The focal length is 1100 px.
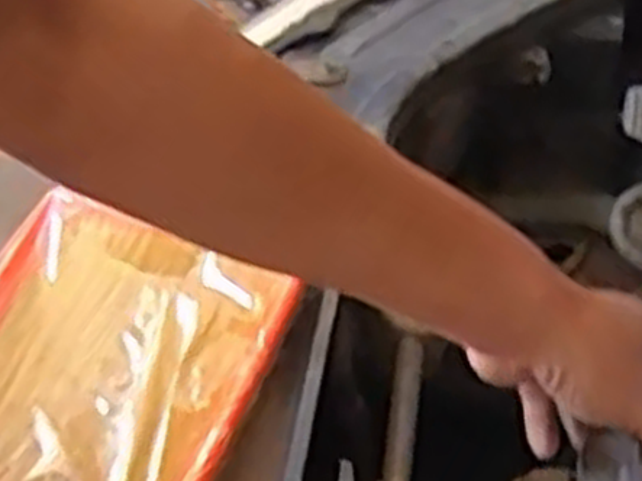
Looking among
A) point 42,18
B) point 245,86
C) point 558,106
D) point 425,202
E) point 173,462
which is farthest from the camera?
point 558,106

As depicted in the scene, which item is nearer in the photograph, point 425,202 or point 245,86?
point 245,86

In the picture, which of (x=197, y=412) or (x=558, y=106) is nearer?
(x=197, y=412)

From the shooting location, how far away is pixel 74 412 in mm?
624

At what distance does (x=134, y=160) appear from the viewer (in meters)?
0.415

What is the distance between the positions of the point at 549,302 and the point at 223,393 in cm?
19.5

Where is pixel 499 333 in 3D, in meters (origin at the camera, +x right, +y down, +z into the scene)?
(0.080, 0.042, 0.500)

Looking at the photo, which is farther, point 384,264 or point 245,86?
point 384,264

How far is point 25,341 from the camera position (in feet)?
2.146

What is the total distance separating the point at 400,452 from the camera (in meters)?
0.694

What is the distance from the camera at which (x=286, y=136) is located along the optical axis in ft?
1.444

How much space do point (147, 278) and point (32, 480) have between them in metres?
0.131

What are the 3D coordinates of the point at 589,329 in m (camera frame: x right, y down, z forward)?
(0.122, 0.040, 0.506)

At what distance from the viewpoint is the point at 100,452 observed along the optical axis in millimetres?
605

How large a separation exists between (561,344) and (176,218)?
0.188 meters

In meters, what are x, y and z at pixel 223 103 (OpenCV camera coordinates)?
(-0.038, -0.053, 0.425)

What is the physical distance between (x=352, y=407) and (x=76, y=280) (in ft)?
1.001

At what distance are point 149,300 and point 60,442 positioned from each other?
95 millimetres

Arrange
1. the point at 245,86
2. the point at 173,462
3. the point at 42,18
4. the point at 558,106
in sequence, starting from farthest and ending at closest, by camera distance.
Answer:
the point at 558,106 → the point at 173,462 → the point at 245,86 → the point at 42,18

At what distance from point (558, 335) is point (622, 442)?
0.372 ft

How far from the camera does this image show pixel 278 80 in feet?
1.431

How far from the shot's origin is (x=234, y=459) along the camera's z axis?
0.622 meters

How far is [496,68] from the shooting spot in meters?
0.825
